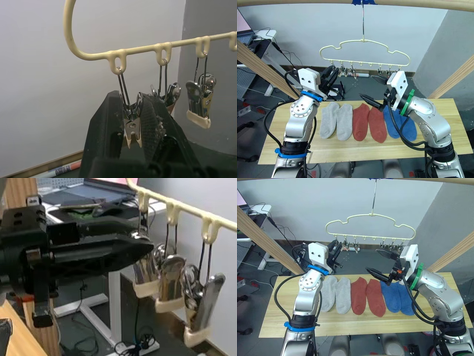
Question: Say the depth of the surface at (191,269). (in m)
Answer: around 0.230 m

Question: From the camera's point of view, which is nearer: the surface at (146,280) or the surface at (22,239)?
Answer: the surface at (22,239)

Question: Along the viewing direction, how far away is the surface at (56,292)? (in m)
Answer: around 0.238 m

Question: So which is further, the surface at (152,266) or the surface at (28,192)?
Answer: the surface at (28,192)

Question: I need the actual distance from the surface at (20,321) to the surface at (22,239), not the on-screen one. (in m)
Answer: around 0.360 m

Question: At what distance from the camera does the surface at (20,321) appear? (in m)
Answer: around 0.538 m

